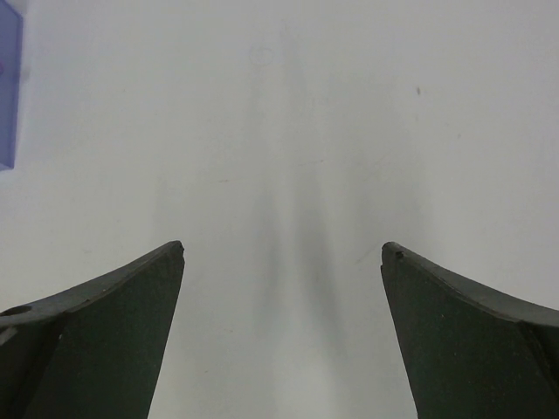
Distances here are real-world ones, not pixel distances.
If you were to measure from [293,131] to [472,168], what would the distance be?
6.86 inches

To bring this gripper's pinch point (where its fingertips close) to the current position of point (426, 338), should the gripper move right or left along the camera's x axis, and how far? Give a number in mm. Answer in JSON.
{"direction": "right", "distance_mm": 45}

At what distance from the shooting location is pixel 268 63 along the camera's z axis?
377 mm

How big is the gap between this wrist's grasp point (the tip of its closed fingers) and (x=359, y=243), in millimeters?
172

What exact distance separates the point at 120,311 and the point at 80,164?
0.33 metres

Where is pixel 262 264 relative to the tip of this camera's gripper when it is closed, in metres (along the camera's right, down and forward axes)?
(-0.018, 0.031, 0.161)

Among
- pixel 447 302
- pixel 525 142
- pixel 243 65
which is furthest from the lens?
pixel 243 65

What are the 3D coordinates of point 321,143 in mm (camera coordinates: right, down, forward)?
(38, -68, 341)

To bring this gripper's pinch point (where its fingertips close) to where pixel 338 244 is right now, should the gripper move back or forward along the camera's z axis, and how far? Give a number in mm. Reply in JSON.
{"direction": "forward", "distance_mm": 159}

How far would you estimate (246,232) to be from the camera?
32.1 cm

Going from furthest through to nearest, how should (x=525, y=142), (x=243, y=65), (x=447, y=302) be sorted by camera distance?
(x=243, y=65) > (x=525, y=142) > (x=447, y=302)

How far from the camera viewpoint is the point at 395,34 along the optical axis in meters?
0.37

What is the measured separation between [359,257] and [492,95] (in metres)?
0.21

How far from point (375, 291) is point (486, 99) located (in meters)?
0.22

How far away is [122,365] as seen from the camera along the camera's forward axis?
95mm

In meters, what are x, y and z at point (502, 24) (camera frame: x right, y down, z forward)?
(0.234, -0.201, 0.361)

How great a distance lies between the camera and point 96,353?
3.24 inches

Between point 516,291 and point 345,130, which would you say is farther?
point 345,130

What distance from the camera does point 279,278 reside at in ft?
1.00

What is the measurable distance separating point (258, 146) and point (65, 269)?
0.23 metres

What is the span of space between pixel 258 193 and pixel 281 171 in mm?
31

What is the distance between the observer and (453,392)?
0.09 m

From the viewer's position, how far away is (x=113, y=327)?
90mm

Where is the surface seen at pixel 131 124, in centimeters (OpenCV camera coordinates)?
(-16.7, -9.6, 37.3)

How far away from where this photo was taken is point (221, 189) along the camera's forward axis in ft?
1.11

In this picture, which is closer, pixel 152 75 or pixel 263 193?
pixel 263 193

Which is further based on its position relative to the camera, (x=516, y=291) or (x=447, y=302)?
(x=516, y=291)
